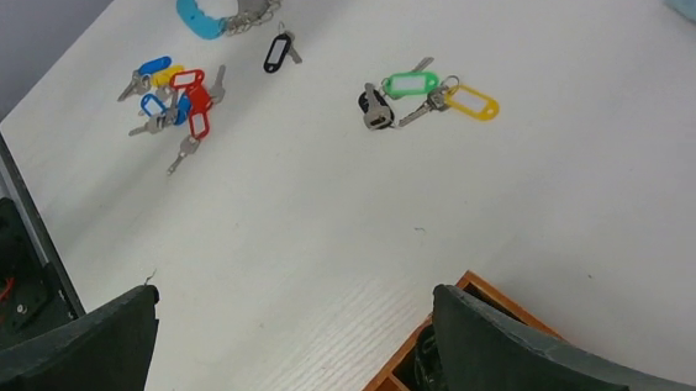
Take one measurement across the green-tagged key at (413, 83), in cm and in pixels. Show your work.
Real size ≈ 4.9 cm
Endpoints: (384, 88), (438, 79)
Size in the image = √((438 - 384)² + (88 - 79)²) = 55 px
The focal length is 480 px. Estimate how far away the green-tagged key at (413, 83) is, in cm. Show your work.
Distance = focal length · real size / size in the image = 480 · 4.9 / 55 = 42.8 cm
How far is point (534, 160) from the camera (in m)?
0.374
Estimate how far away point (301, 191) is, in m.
0.456
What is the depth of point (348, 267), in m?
0.410
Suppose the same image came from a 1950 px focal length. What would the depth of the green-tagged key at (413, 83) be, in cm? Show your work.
Distance = focal length · real size / size in the image = 1950 · 4.9 / 55 = 173.7 cm
